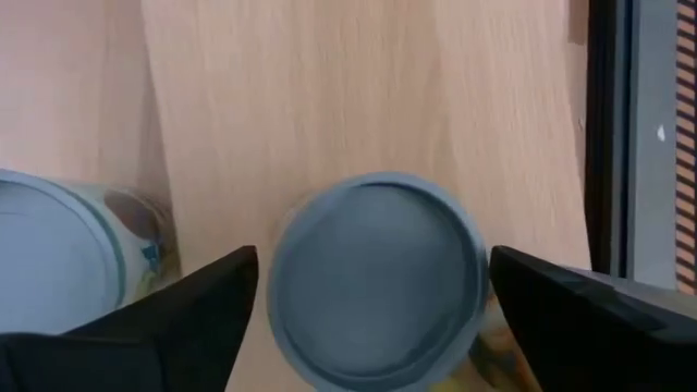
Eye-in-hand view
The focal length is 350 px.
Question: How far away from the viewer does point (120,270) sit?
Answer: 105 mm

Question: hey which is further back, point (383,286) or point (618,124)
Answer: point (618,124)

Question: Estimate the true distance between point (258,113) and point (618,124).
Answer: 230 mm

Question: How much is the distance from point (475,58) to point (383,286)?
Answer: 130 mm

